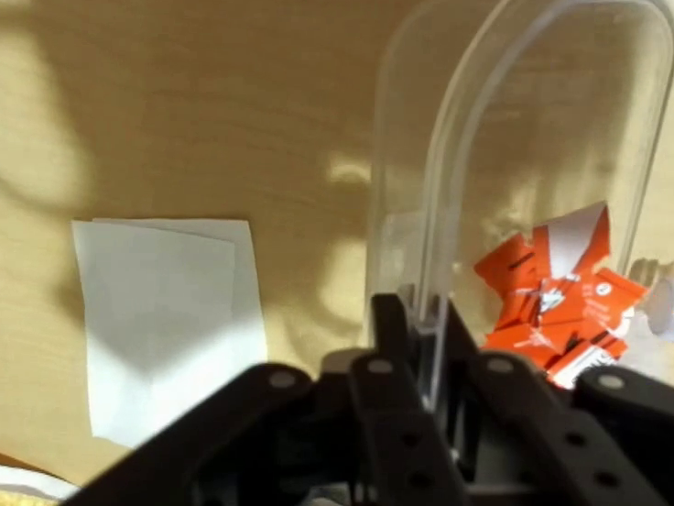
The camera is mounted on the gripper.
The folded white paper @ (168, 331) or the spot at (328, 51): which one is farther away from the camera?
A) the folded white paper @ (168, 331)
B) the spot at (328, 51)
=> A
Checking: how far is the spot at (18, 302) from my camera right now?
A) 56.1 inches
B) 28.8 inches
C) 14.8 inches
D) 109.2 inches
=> C
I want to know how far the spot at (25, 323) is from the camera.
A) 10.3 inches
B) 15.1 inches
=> B
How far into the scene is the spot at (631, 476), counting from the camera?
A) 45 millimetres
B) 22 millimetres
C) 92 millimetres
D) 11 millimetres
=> C
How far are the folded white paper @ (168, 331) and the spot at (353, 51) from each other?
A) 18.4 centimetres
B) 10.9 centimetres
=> A
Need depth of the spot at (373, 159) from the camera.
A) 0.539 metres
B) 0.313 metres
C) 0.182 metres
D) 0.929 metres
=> B
